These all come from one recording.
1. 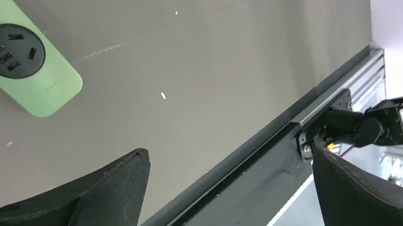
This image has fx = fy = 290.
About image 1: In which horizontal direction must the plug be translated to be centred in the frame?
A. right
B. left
A
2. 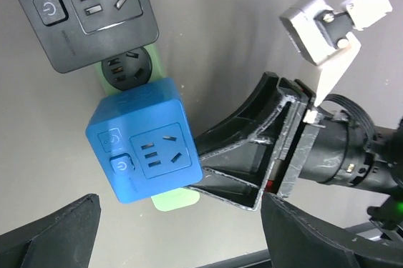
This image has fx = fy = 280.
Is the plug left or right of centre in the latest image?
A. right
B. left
B
